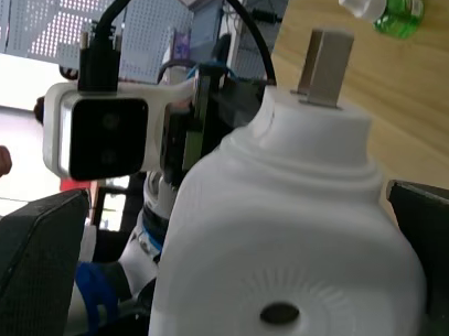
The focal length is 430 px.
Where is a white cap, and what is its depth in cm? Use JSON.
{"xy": [364, 3], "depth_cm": 39.9}
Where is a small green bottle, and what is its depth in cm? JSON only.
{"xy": [394, 11], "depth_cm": 40.1}
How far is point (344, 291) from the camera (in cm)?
8.4
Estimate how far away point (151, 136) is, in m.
0.23
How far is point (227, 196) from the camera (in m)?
0.08
